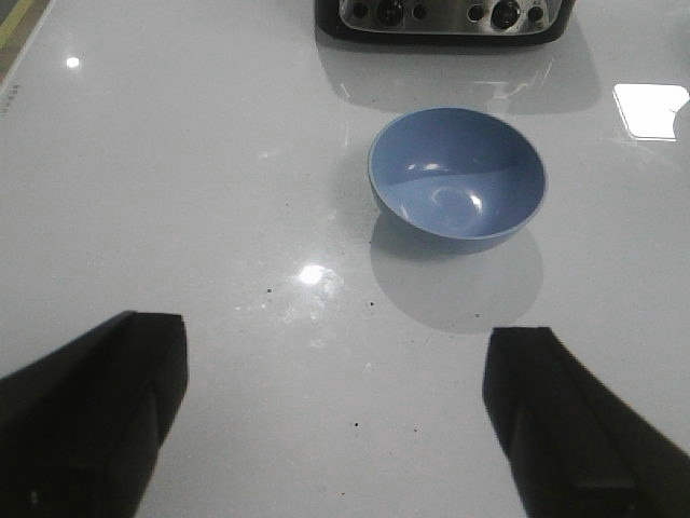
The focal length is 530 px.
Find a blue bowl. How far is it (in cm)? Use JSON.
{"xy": [458, 177], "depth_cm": 46.0}
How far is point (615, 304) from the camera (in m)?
0.40
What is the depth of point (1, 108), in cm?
51.3
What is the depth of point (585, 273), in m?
0.41
